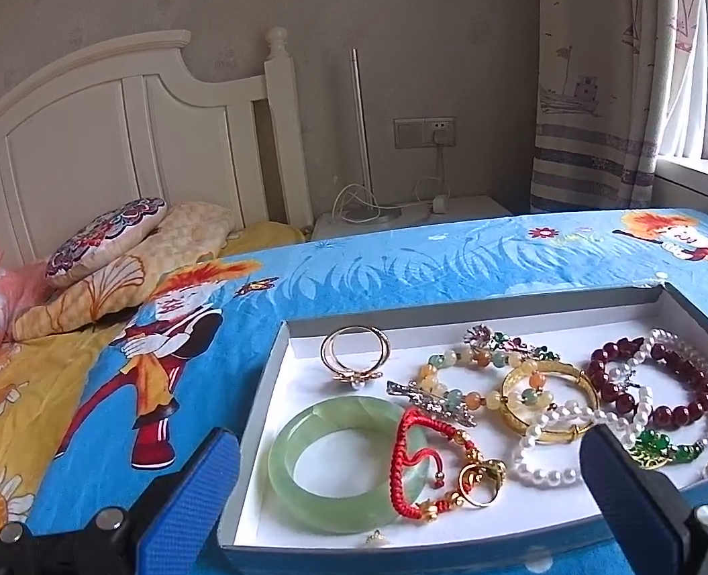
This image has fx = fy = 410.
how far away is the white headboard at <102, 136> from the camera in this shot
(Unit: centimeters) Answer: 105.1 cm
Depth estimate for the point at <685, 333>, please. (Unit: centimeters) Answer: 22.6 cm
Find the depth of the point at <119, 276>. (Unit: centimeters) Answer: 80.1 cm
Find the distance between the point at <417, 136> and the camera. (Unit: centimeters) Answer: 112.5 cm
